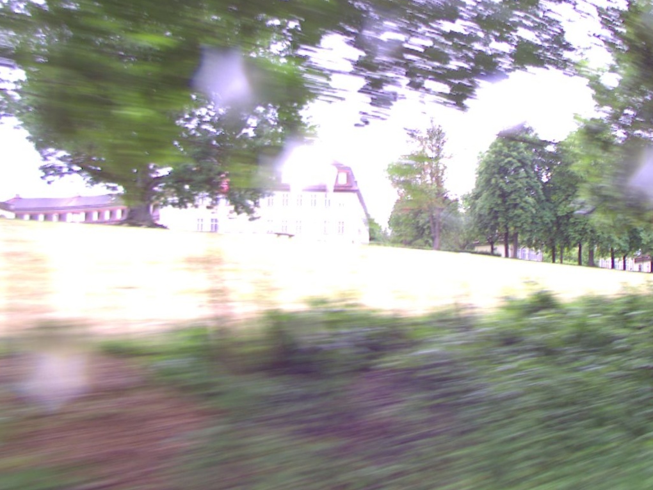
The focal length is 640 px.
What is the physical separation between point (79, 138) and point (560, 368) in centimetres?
594

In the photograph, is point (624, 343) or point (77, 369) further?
point (624, 343)

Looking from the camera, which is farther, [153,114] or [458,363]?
[153,114]

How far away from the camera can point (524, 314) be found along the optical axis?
30.4 ft

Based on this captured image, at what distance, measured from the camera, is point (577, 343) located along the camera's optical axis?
8.37 m

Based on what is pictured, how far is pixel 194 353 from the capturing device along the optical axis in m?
6.59

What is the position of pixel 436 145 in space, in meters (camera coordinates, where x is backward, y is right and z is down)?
(-8.75, 1.55, -1.33)

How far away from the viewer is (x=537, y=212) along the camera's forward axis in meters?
71.9

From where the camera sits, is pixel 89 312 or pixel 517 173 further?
pixel 517 173

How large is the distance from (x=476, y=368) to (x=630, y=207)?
795 centimetres

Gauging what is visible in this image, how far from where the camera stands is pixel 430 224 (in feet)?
250

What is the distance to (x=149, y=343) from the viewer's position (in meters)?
6.92

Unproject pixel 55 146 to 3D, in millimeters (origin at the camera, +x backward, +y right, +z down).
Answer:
(-7464, -2980, -1043)

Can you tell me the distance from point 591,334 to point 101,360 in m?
6.24

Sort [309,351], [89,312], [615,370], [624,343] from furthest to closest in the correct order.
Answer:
[89,312]
[624,343]
[615,370]
[309,351]

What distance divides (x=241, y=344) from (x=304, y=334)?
1.11 m

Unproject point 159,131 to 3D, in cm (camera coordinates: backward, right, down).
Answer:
(-787, -196, -129)

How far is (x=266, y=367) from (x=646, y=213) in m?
10.3

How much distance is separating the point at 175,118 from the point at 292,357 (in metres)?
3.56

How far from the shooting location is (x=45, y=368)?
537cm

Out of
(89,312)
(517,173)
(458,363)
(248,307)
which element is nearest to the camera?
(458,363)

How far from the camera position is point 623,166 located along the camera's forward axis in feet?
33.9

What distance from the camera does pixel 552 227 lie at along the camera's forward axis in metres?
72.1
